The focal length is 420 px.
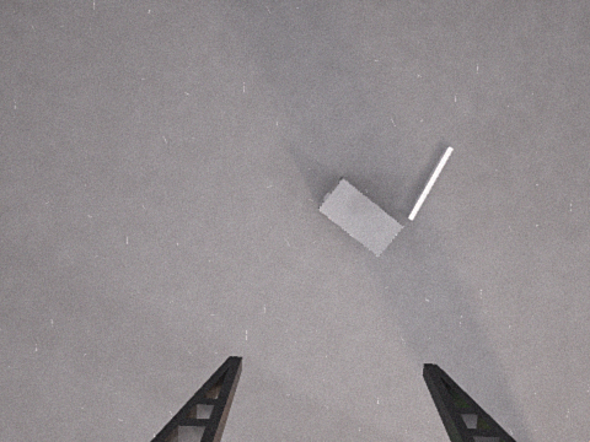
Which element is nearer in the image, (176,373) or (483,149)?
(483,149)

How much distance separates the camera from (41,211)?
443mm

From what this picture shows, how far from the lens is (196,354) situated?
1.500ft

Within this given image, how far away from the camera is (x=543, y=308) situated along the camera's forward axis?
0.43m

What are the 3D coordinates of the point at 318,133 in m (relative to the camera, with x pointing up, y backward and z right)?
(0.087, -0.417, 0.024)

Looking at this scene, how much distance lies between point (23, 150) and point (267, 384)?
0.35 m

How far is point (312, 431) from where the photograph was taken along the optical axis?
1.521 ft

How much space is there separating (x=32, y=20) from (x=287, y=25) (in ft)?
0.80

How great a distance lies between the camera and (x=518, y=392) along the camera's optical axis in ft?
1.46

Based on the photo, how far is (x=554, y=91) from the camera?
0.40 metres

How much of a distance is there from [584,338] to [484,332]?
10.6 centimetres

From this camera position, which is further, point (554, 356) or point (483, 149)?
point (554, 356)

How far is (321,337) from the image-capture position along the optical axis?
17.61 inches

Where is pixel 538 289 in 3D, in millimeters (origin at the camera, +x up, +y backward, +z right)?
(-71, -428, 254)

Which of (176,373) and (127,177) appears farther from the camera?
(176,373)

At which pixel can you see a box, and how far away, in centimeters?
[359,216], 39.0 centimeters

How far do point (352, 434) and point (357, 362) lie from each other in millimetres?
84

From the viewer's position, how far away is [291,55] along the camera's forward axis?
0.41 metres
